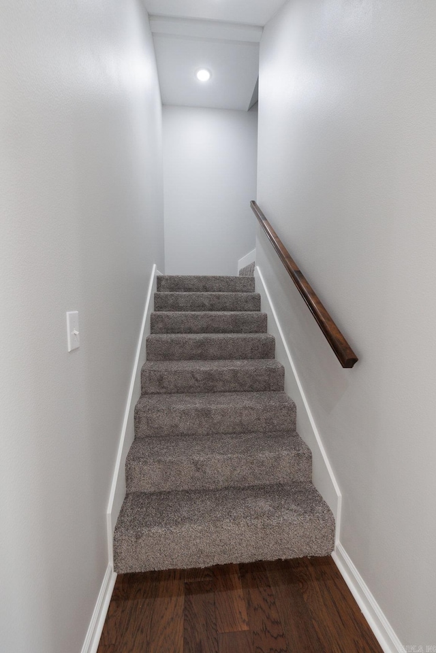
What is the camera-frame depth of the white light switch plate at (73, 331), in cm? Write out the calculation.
Opposite edges: (72, 311), (73, 350)
Real size across the view ≈ 11.1 cm
Apparent size = √((73 - 72)² + (350 - 311)²) = 39 px
Focal length ≈ 330 px
Depth = focal length · real size / apparent size = 330 · 11.1 / 39 = 93.9 cm
